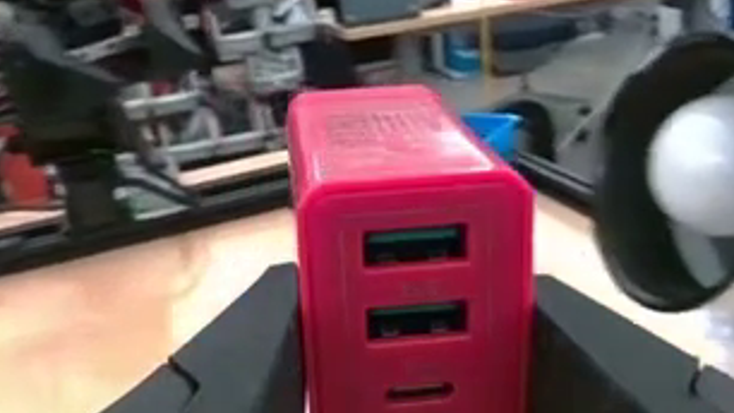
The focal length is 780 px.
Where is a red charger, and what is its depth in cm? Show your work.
Location: (413, 207)
Endpoints: (303, 309), (533, 291)
Span in the image = sqrt((533 - 303)^2 + (309 - 291)^2) = 231 px
Real span ≈ 2.7 cm
Depth = focal length * real span / span in the image = 780 * 2.7 / 231 = 9.1 cm
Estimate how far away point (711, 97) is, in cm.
31.2
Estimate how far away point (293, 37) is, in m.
2.284
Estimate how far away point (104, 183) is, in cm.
67.2
